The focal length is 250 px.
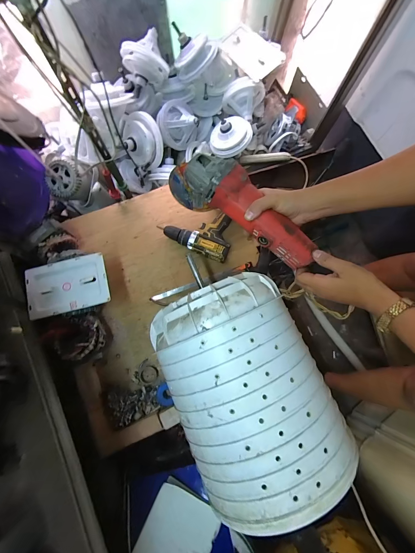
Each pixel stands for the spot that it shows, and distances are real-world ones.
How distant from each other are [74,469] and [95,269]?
44.5 cm

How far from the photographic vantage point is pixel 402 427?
28.21 inches

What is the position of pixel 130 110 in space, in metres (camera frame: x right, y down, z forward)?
(-0.256, -0.554, 0.838)

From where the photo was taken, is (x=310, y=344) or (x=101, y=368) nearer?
(x=101, y=368)

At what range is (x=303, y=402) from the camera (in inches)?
15.97

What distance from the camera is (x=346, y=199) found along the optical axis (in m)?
0.362

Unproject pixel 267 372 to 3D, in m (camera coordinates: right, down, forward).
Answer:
(0.097, 0.154, 0.404)

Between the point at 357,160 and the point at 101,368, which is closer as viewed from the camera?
the point at 101,368

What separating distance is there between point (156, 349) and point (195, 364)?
0.330 feet

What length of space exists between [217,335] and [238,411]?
0.121 meters

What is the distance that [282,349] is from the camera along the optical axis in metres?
0.427

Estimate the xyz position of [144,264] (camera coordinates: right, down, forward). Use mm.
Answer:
(-186, -35, 750)

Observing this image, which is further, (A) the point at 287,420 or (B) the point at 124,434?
(B) the point at 124,434

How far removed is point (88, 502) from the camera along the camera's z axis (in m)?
0.549

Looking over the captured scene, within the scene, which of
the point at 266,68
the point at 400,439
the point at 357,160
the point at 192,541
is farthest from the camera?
the point at 357,160

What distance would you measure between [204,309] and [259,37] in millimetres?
962

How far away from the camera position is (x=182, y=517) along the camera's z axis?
2.002ft

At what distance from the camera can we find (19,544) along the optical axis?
0.474 meters

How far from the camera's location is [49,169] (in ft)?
2.309

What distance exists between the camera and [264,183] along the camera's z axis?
1.047 meters

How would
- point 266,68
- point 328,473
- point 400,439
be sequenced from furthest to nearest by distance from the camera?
point 266,68 → point 400,439 → point 328,473

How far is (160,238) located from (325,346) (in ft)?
2.548

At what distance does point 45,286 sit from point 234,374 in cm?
49.6
